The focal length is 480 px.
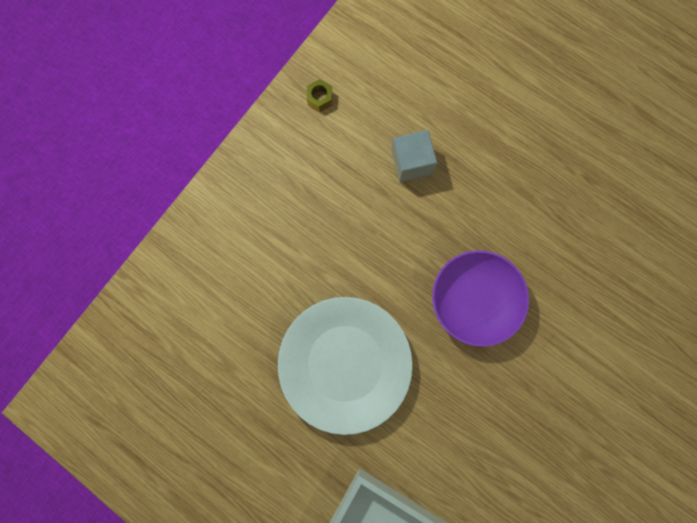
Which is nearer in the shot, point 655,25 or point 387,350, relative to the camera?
point 387,350

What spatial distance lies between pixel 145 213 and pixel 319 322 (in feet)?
3.139

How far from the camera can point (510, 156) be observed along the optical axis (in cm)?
72.5

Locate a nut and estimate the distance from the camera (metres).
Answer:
(315, 89), 0.740 metres

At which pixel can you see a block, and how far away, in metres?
(414, 155), 0.676 metres

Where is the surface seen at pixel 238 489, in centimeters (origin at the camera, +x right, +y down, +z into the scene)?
(-15.5, 32.0, 66.8)

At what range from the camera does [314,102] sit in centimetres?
72.7

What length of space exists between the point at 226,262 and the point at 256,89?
3.050ft

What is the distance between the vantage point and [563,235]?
2.310 ft

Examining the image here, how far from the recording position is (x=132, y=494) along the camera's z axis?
67.2cm

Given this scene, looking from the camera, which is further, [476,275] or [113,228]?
[113,228]

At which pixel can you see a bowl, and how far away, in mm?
(480, 298), 691 mm

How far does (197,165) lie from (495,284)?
3.466 feet

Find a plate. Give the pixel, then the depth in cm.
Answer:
[344, 365], 68.4 cm

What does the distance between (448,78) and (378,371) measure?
462mm

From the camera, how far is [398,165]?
69.1 cm

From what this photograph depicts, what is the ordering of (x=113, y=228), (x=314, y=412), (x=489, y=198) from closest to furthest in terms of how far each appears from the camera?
(x=314, y=412) < (x=489, y=198) < (x=113, y=228)

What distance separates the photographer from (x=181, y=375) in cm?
69.4

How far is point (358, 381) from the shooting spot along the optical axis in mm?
680

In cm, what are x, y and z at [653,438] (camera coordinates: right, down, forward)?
(42.2, 24.4, 65.9)

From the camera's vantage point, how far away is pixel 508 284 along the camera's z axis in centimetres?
68.4
